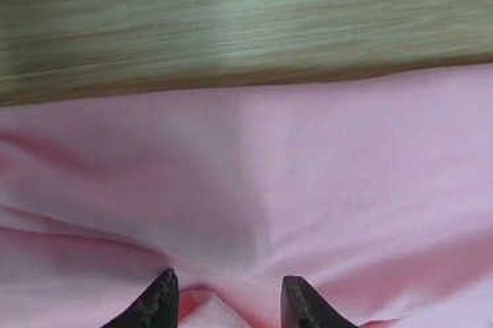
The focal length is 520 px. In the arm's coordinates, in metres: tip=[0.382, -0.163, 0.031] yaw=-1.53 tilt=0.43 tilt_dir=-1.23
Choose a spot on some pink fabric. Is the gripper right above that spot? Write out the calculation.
Pink fabric: at (472, 209)
Spot straight below the gripper: (218, 254)
Gap right in the image ≈ 0.106 m
Gap up in the image ≈ -0.020 m, ignoring height (the point only appears above the landing spot because of the viewpoint)
Image right, in the arm's axes = (cos(yaw), sin(yaw)) = (cos(-1.53), sin(-1.53)) = (0.041, -0.999)
Image up, in the arm's axes = (-sin(yaw), cos(yaw)) = (0.999, 0.041)
Move = gap right × image right + gap up × image up = 0.106 × (0.041, -0.999) + (-0.020) × (0.999, 0.041) = (-0.016, -0.107) m
New position = tip + move = (0.382, -0.163) + (-0.016, -0.107) = (0.366, -0.270) m
Distance to move = √((-0.016)² + (-0.107)²) = 0.108 m
Lined up (within 0.02 m)? 0.108 ≥ 0.02, so no
